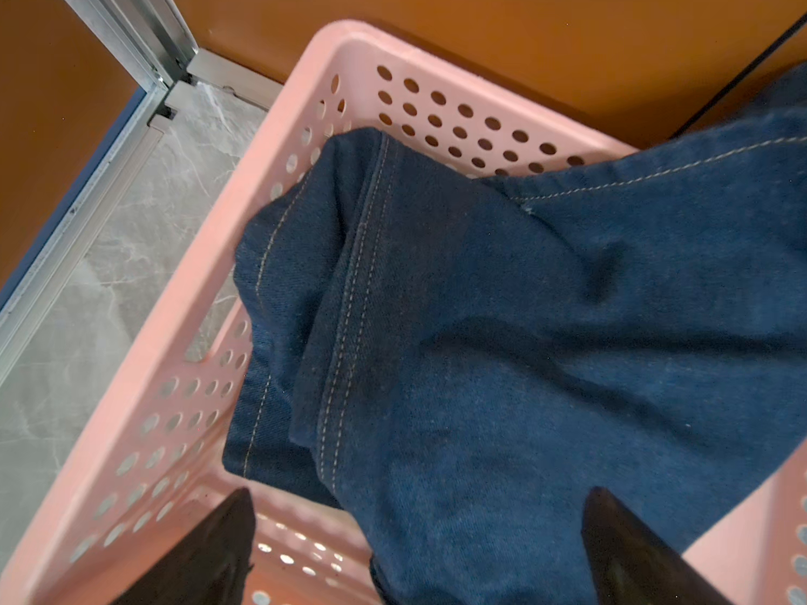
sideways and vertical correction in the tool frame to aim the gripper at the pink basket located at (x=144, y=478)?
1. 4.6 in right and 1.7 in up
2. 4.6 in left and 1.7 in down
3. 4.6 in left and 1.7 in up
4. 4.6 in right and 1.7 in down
2.

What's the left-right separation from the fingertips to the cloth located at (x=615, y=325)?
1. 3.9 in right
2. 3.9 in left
1.

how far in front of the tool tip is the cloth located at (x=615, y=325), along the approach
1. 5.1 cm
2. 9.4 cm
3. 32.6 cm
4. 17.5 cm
2.

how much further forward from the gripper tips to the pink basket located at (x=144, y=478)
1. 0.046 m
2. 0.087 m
1.

